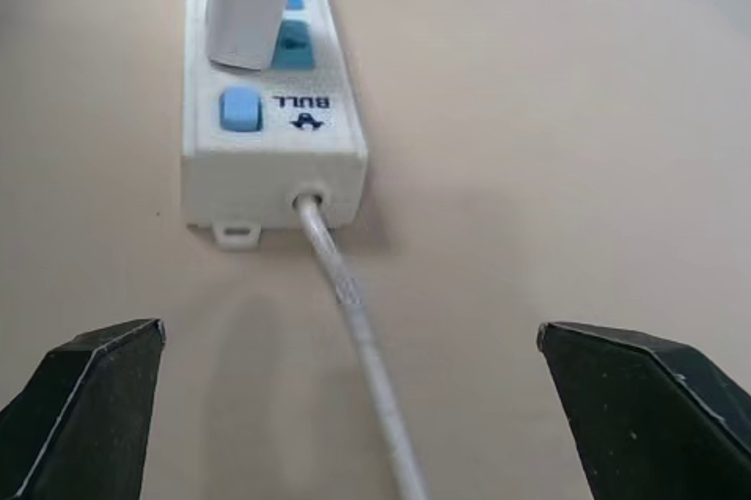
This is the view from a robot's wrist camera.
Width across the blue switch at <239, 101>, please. ~1.1 centimetres
